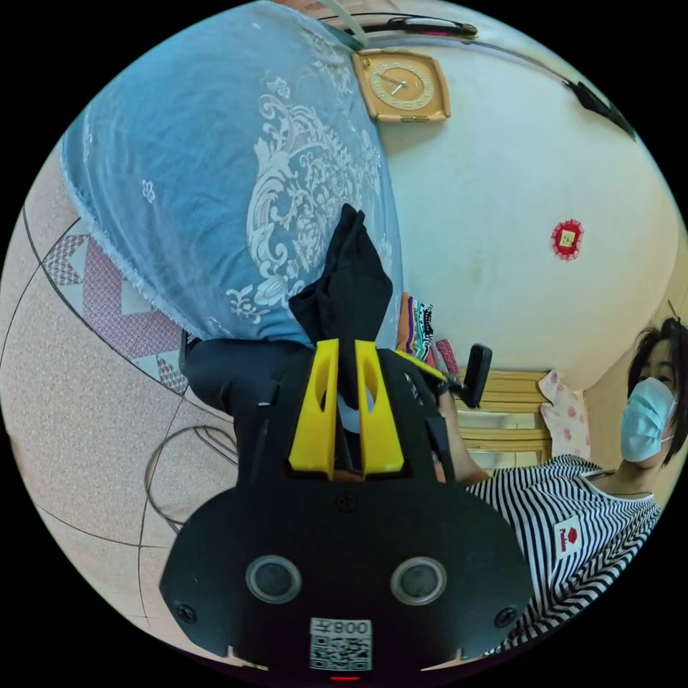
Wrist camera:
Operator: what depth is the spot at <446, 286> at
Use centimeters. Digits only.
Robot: 172.3
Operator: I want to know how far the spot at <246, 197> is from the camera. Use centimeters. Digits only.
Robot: 19.0
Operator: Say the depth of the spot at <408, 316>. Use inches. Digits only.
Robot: 64.7
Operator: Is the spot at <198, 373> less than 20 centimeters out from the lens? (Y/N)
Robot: N.
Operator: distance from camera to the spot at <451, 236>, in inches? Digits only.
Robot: 51.9
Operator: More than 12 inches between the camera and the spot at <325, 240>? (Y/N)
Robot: Y.
